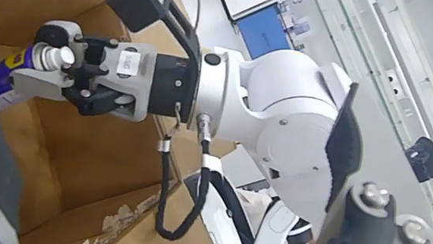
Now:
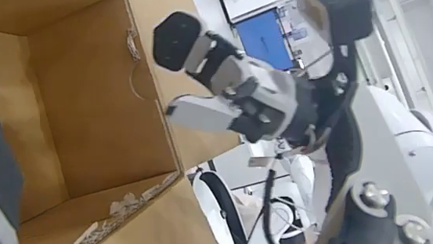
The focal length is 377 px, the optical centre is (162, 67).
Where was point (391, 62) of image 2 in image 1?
[394, 53]
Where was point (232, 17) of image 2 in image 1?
[233, 14]
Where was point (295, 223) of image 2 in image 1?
[300, 221]
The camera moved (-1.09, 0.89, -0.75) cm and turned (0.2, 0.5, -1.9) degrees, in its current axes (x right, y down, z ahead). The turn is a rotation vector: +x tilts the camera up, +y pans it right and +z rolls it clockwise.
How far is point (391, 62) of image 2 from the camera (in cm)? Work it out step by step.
Match in image 1: (394, 53)
Lens distortion: small
Without the rotation = (394, 53) rotated by (-0.2, -0.5, 1.9) degrees = (390, 62)
Shift in x = 390 - 391 = -1 px, too small to triangulate
Depth by eye ~ 606.5 cm
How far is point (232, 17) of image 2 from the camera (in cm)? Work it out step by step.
Match in image 1: (233, 14)
Lens distortion: small
Without the rotation = (233, 14) rotated by (-0.2, -0.5, 1.9) degrees = (231, 18)
Shift in x = 231 - 232 = -1 px, too small to triangulate
Depth by eye ~ 629.2 cm
